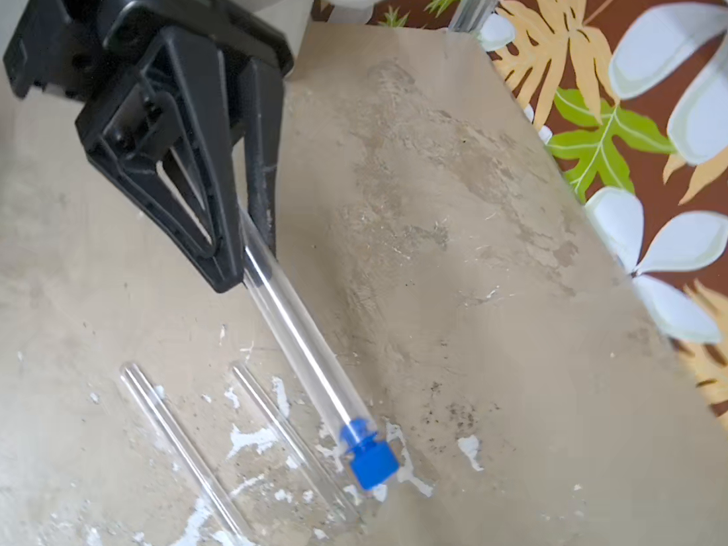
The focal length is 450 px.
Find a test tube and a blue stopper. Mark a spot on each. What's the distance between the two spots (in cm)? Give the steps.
Test tube: at (300, 340), depth ≈ 15.3 cm
Blue stopper: at (365, 453), depth ≈ 14.3 cm
Gap in the image plane ≈ 4.0 cm
Depth gap = 15.3 - 14.3 = 1.0 cm
Straight-line distance = sqrt(gap in the image plane^2 + depth gap^2) = sqrt(4.0^2 + 1.0^2) = 4.1 cm
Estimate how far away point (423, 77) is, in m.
0.632
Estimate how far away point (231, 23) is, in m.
0.168
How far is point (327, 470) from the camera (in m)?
0.355
